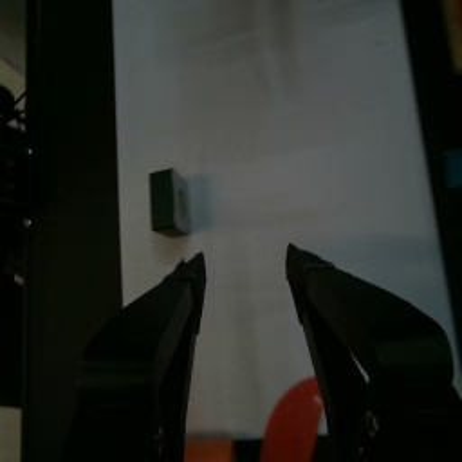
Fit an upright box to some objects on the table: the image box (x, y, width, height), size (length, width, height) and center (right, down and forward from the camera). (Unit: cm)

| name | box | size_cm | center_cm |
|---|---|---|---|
| dark green box | [150, 168, 41, 68] | [3.8, 2.4, 3.6] | [-4.9, -1.5, 24.3] |

